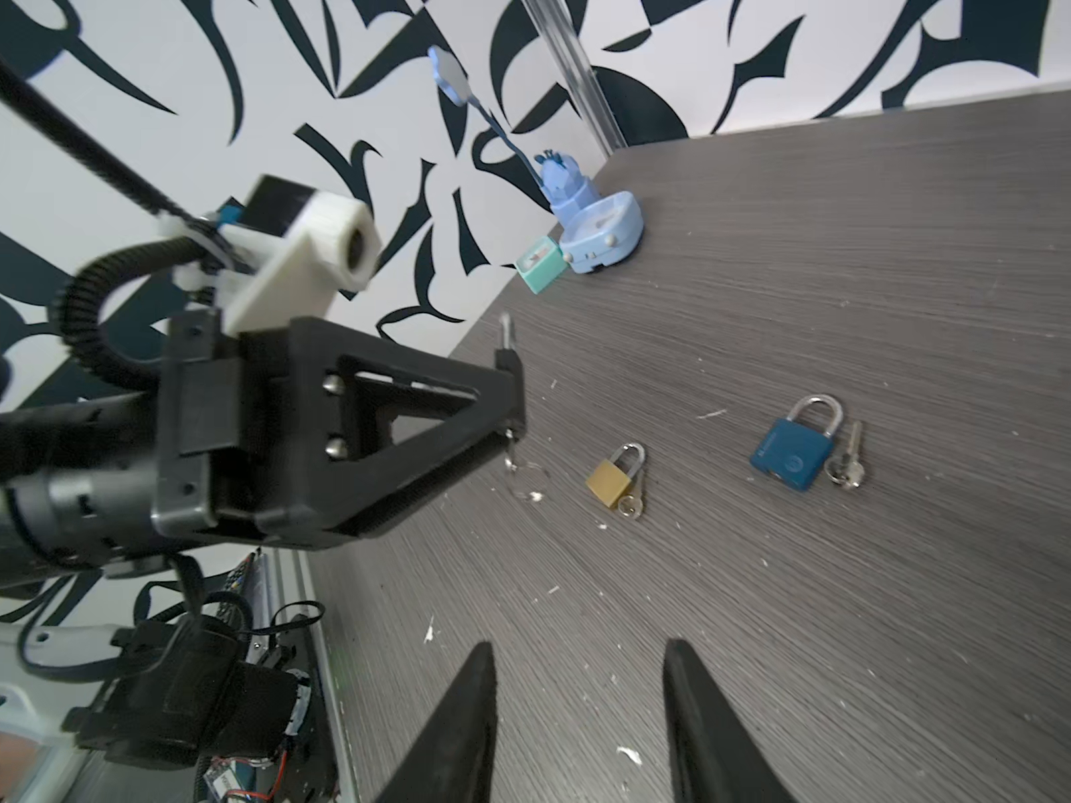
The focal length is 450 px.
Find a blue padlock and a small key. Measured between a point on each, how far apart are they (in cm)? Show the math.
Blue padlock: at (792, 453), depth ~ 28.2 cm
Small key: at (845, 470), depth ~ 26.9 cm
Offset across the image ~ 2.7 cm
Depth offset = 28.2 - 26.9 = 1.3 cm
Distance = sqrt(offset across the image**2 + depth offset**2) = sqrt(2.7**2 + 1.3**2) = 3.0 cm
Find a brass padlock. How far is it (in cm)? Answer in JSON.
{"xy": [608, 480], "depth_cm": 35.7}
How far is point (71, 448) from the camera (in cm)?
14.6
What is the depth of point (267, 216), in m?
0.188
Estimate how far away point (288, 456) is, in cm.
14.1
